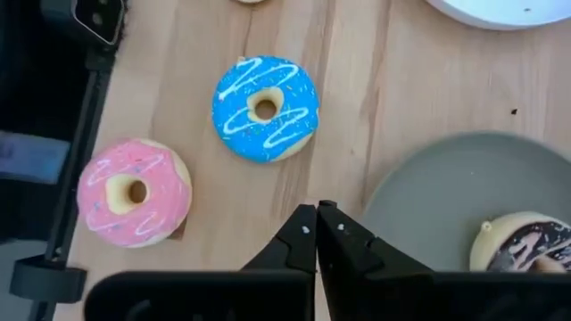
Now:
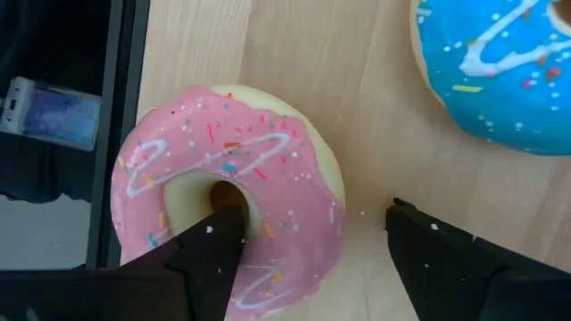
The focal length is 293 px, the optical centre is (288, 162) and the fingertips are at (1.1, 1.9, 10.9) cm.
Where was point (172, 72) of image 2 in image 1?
[116, 132]
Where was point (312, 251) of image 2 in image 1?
[171, 202]
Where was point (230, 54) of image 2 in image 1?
[143, 125]
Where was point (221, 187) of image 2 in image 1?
[136, 188]
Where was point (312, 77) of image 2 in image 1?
[181, 134]
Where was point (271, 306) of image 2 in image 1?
[154, 232]
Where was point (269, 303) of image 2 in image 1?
[152, 230]
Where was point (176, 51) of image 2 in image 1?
[118, 123]
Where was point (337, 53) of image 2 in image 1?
[192, 125]
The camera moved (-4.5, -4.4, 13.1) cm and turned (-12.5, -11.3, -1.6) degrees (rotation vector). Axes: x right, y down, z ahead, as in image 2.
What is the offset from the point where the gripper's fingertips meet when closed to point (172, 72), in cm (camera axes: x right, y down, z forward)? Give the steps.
Same point in image 1: (116, 132)
Lens distortion: small, but the parallax is too slight for a reliable depth
Estimated depth ≈ 10.6 cm
Right of the camera = (x - centre x) · depth / focal length = (172 - 288) · 10.6 / 293 = -4.2 cm
Down from the camera = (y - centre y) · depth / focal length = (72 - 162) · 10.6 / 293 = -3.3 cm
Offset = (right, down, depth) - fingertips = (-4.2, -3.3, 10.6) - (1.1, 1.9, 10.9) = (-5.3, -5.2, -0.3) cm
Between the fingers? no
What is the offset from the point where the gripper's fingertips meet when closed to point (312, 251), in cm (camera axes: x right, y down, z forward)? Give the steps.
Same point in image 1: (171, 202)
Lens distortion: small
Corrected for the turn = (171, 202) rotated by (12.5, 11.3, 1.6) degrees = (234, 135)
Disparity in y = 135 - 251 = -116 px
Pixels from centre = 135 - 162 = -27 px
Depth = (focal length · move down - pixels from centre · move ahead) / disparity = (293 · (-4.4) - (-27) · 13.1) / (-116) = (-1289.2 - (-353.7)) / (-116) = -935.5 / (-116) = 8.1 cm
Right of the camera = (x - centre x) · depth / focal length = (312 - 288) · 8.1 / 293 = 0.7 cm
Down from the camera = (y - centre y) · depth / focal length = (251 - 162) · 8.1 / 293 = 2.5 cm
Offset = (right, down, depth) - fingertips = (0.7, 2.5, 8.1) - (1.1, 1.9, 10.9) = (-0.4, 0.6, -2.8) cm
Between the fingers? maybe
